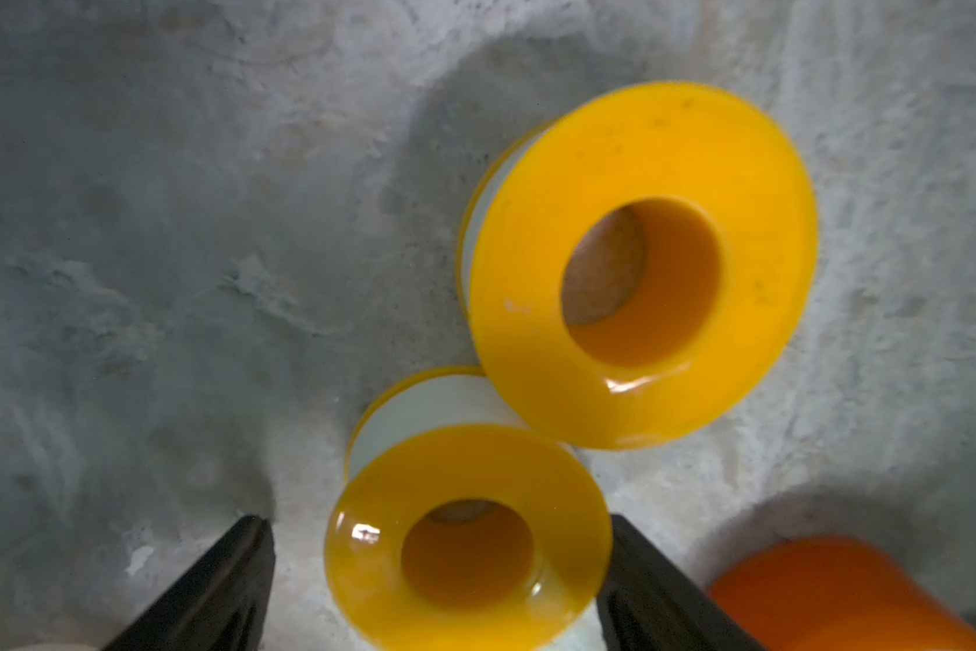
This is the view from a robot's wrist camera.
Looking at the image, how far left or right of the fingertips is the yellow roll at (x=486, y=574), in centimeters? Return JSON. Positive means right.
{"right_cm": 1.2}

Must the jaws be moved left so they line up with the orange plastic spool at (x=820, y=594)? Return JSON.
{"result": false}

